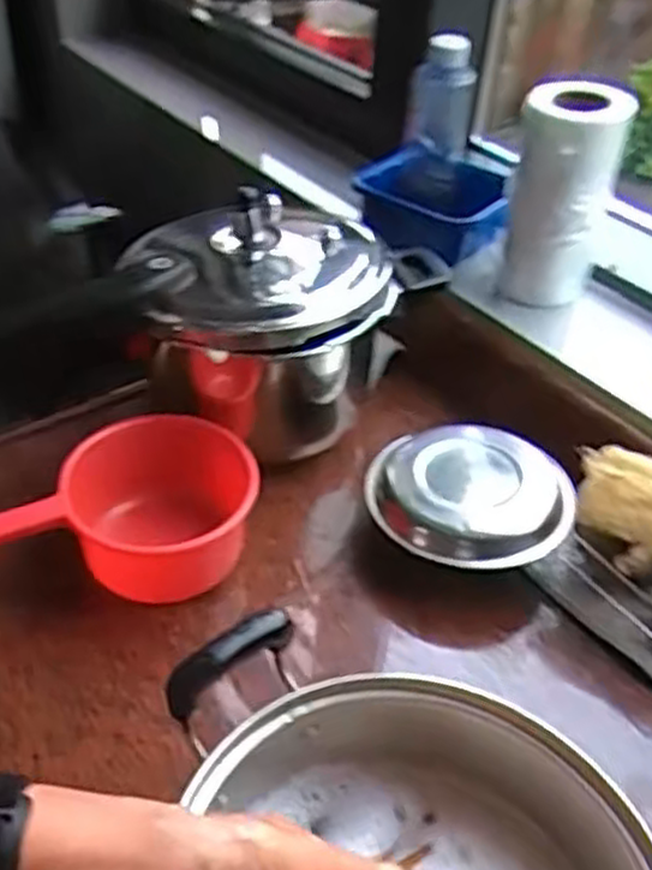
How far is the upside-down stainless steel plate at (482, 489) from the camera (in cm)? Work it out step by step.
Edges: (364, 497), (576, 497)
Real size ≈ 16.4 cm
Size in pixels = 576 − 364 = 212 px
Focal length ≈ 850 px
Depth = focal length × real size ÷ size in pixels = 850 × 16.4 ÷ 212 = 65.8 cm
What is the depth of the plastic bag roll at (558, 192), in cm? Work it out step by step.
Edges: (589, 78), (519, 304)
Real size ≈ 20.7 cm
Size in pixels = √((589 − 519)² + (304 − 78)²) = 237 px
Depth = focal length × real size ÷ size in pixels = 850 × 20.7 ÷ 237 = 74.2 cm
